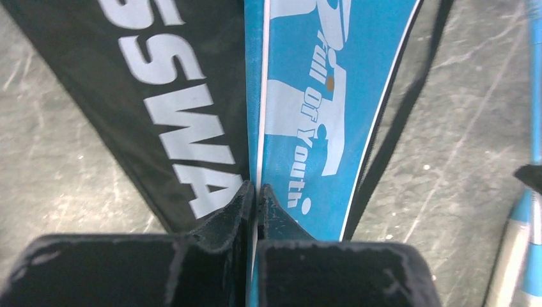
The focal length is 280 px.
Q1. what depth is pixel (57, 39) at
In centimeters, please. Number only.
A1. 19.3

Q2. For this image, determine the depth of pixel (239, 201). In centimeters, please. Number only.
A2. 11.1

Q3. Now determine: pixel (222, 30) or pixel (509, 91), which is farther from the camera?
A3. pixel (509, 91)

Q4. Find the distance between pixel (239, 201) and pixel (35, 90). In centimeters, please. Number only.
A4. 20.1

